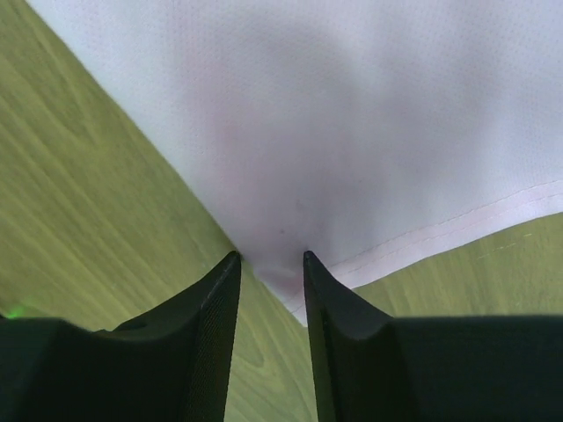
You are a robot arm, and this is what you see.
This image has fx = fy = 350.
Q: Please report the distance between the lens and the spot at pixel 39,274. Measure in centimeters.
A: 16.6
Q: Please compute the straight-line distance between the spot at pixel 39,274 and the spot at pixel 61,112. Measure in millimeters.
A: 90
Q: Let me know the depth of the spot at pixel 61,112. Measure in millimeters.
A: 120
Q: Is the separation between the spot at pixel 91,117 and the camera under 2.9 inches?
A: nope
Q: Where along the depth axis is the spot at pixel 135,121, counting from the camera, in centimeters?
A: 12.1
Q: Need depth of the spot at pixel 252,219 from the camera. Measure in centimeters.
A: 14.2
